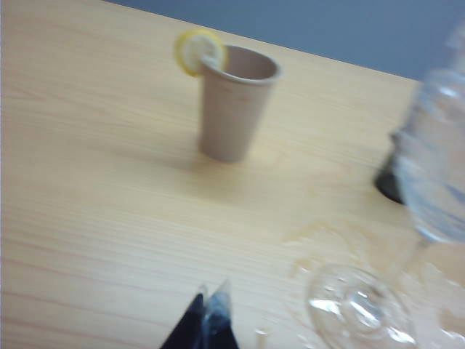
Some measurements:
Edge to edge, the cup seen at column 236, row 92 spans 6 cm.
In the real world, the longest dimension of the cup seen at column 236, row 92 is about 11 cm.
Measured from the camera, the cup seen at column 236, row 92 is 27 cm away.
